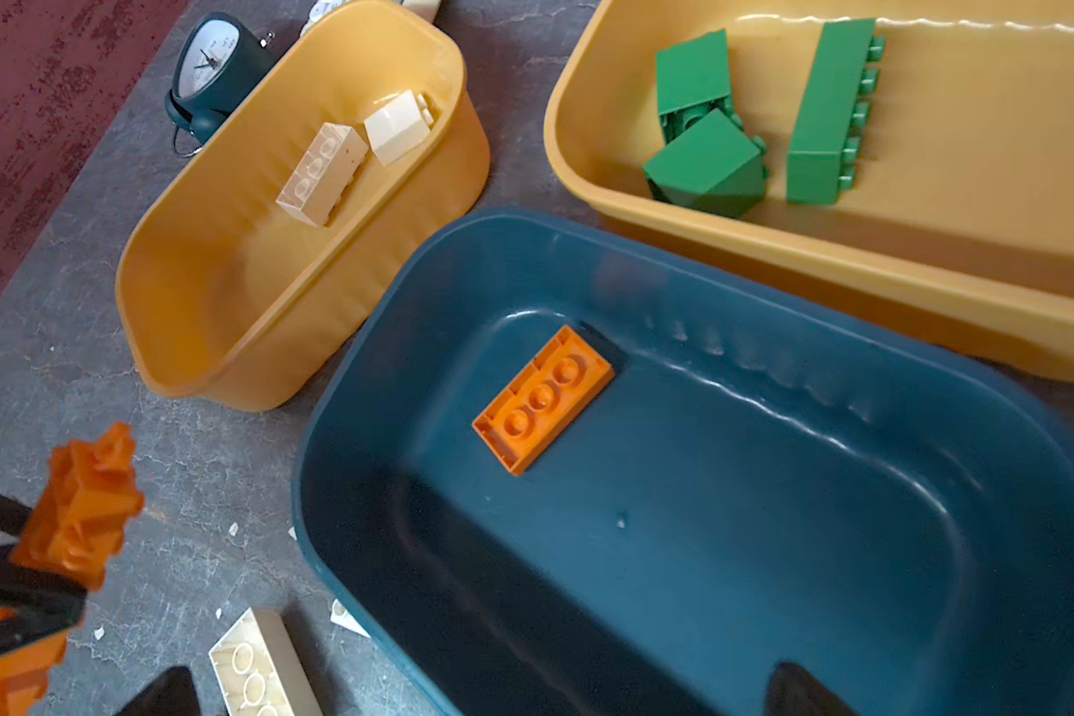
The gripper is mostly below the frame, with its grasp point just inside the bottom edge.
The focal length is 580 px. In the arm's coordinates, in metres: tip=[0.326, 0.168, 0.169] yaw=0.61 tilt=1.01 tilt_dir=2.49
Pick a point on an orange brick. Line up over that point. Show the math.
Orange brick: at (567, 374)
Going straight down, the gripper lands at: (645, 703)
Gap right in the image ≈ -0.017 m
Gap up in the image ≈ 0.127 m
Image right, in the arm's axes = (cos(yaw), sin(yaw)) = (cos(0.61), sin(0.61)) = (0.820, 0.573)
Image up, in the arm's axes = (-sin(yaw), cos(yaw)) = (-0.573, 0.820)
Move = gap right × image right + gap up × image up = -0.017 × (0.820, 0.573) + 0.127 × (-0.573, 0.820) = (-0.087, 0.094) m
Goal = tip + move = (0.326, 0.168) + (-0.087, 0.094) = (0.239, 0.262) m
Length of the move = √((-0.087)² + 0.094²) = 0.128 m
Already lined up (within 0.02 m)? 0.128 ≥ 0.02, so no
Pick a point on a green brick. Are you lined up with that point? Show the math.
Green brick: at (830, 125)
Going straight down, the gripper lands at: (645, 703)
Gap right in the image ≈ 0.105 m
Gap up in the image ≈ 0.192 m
Image right, in the arm's axes = (cos(yaw), sin(yaw)) = (cos(0.61), sin(0.61)) = (0.820, 0.573)
Image up, in the arm's axes = (-sin(yaw), cos(yaw)) = (-0.573, 0.820)
Move = gap right × image right + gap up × image up = 0.105 × (0.820, 0.573) + 0.192 × (-0.573, 0.820) = (-0.024, 0.218) m
Goal = tip + move = (0.326, 0.168) + (-0.024, 0.218) = (0.302, 0.386) m
Length of the move = √((-0.024)² + 0.218²) = 0.219 m
Lined up (within 0.02 m)? 0.219 ≥ 0.02, so no
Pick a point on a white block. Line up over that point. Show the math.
White block: at (271, 701)
Going straight down, the gripper lands at: (645, 703)
Gap right in the image ≈ -0.169 m
Gap up in the image ≈ -0.001 m
Image right, in the arm's axes = (cos(yaw), sin(yaw)) = (cos(0.61), sin(0.61)) = (0.820, 0.573)
Image up, in the arm's axes = (-sin(yaw), cos(yaw)) = (-0.573, 0.820)
Move = gap right × image right + gap up × image up = -0.169 × (0.820, 0.573) + (-0.001) × (-0.573, 0.820) = (-0.138, -0.098) m
Goal = tip + move = (0.326, 0.168) + (-0.138, -0.098) = (0.188, 0.070) m
Length of the move = √((-0.138)² + (-0.098)²) = 0.169 m
Already lined up (within 0.02 m)? 0.169 ≥ 0.02, so no
